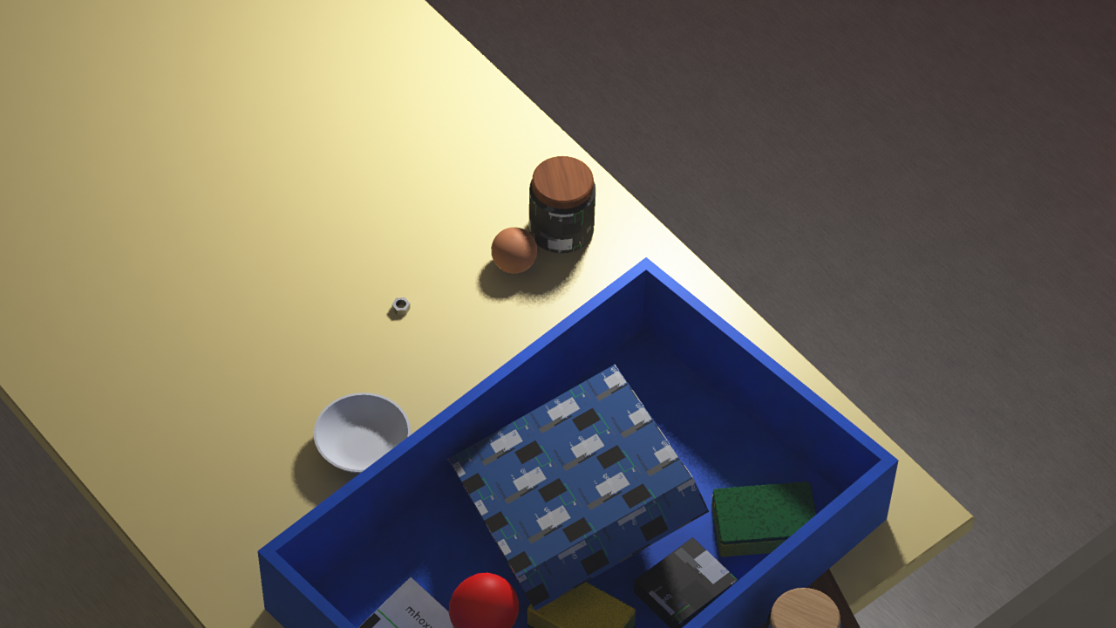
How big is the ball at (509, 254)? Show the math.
Actual size: about 5.6 cm
Opposite edges: (498, 266), (530, 233)
Size in pixels = sqrt((530 - 498)^2 + (266 - 233)^2) = 46 px
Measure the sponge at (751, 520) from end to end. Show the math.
Actual size: about 11.6 cm
Opposite edges: (714, 523), (815, 515)
Size in pixels = sqrt((815 - 714)^2 + (523 - 515)^2) = 101 px
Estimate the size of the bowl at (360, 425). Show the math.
Actual size: about 10.6 cm
Opposite edges: (322, 455), (393, 401)
Size in pixels = sqrt((393 - 322)^2 + (455 - 401)^2) = 89 px
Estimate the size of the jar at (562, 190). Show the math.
Actual size: about 11.9 cm
Opposite edges: (561, 252), (563, 156)
Size in pixels = sqrt((563 - 561)^2 + (252 - 156)^2) = 96 px
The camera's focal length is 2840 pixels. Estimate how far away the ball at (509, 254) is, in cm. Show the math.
Distance = focal length * actual size / size in pixels = 2840 * 5.6 / 46 = 345.7 cm
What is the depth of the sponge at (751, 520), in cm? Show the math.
Distance = focal length * actual size / size in pixels = 2840 * 11.6 / 101 = 326.2 cm
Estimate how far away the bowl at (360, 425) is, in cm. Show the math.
Distance = focal length * actual size / size in pixels = 2840 * 10.6 / 89 = 338.2 cm
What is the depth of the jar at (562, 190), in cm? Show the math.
Distance = focal length * actual size / size in pixels = 2840 * 11.9 / 96 = 352.0 cm
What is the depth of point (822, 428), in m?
3.24
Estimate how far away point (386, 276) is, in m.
3.48
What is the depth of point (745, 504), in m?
3.24
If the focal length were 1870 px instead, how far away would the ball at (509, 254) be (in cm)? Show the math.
Distance = focal length * actual size / size in pixels = 1870 * 5.6 / 46 = 227.7 cm
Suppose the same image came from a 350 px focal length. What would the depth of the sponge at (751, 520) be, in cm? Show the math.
Distance = focal length * actual size / size in pixels = 350 * 11.6 / 101 = 40.2 cm
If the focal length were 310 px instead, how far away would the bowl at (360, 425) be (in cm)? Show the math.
Distance = focal length * actual size / size in pixels = 310 * 10.6 / 89 = 36.9 cm
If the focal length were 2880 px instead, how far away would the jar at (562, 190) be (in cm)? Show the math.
Distance = focal length * actual size / size in pixels = 2880 * 11.9 / 96 = 357.0 cm
